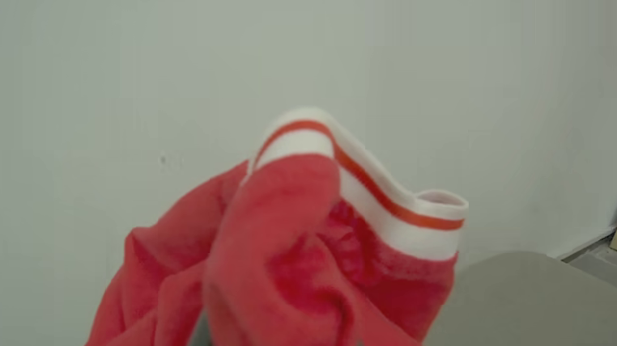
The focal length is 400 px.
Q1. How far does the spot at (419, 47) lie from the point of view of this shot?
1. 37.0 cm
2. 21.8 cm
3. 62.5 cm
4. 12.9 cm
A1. 3.

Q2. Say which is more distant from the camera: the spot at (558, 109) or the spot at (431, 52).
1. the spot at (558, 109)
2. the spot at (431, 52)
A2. 1.

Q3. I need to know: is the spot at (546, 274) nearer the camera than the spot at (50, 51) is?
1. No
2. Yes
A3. 1.

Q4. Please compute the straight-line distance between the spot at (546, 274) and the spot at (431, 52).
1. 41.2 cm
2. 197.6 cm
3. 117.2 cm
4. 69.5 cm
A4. 1.

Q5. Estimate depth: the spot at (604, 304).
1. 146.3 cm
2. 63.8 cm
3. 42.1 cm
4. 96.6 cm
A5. 2.

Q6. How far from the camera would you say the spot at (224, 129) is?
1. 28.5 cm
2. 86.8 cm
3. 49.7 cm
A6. 3.

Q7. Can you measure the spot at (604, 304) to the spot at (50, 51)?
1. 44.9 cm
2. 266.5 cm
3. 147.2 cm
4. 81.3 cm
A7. 4.

